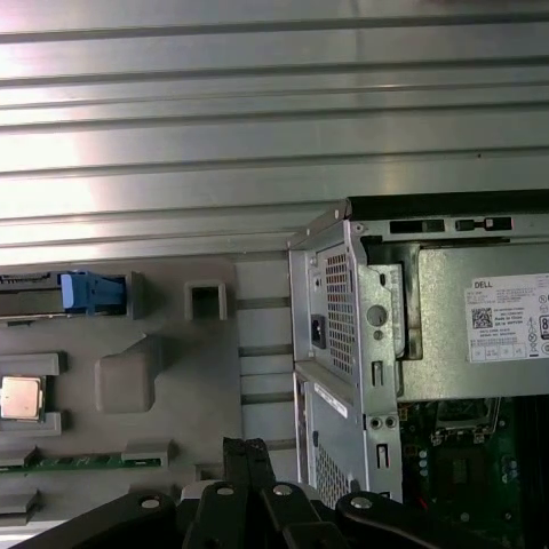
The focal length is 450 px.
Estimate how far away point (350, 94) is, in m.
0.389
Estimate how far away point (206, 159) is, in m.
0.385
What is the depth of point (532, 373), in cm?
22.5
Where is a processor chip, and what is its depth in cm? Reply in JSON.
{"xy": [21, 394], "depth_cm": 35.4}
